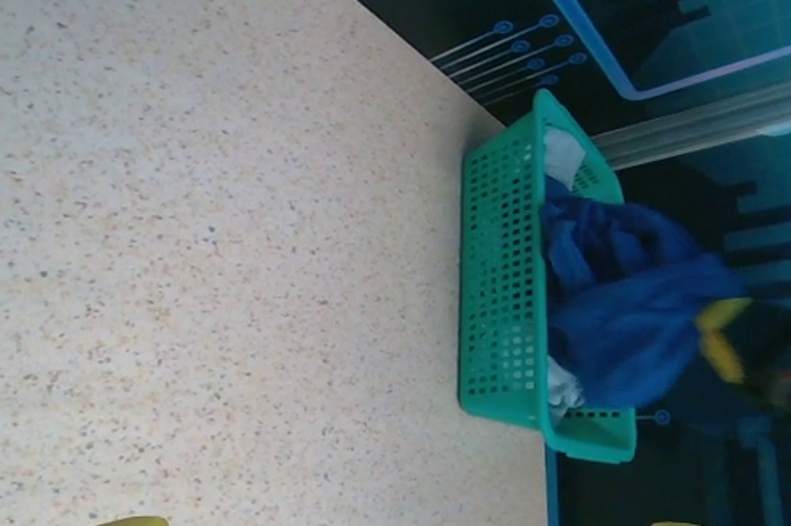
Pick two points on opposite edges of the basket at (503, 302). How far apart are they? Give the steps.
Physical span: about 31.4 cm
Edge pixels: (531, 114), (549, 445)
Span in the image = sqrt((549 - 531)^2 + (445 - 114)^2) = 331 px
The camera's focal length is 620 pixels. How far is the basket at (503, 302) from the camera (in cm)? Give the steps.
Distance from the camera = focal length * physical span / span in the image = 620 * 31.4 / 331 = 58.8 cm
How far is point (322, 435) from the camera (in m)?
0.452
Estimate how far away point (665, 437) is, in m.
0.727
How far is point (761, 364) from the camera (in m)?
0.431
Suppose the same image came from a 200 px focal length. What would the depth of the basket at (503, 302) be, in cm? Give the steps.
Distance from the camera = focal length * physical span / span in the image = 200 * 31.4 / 331 = 19.0 cm
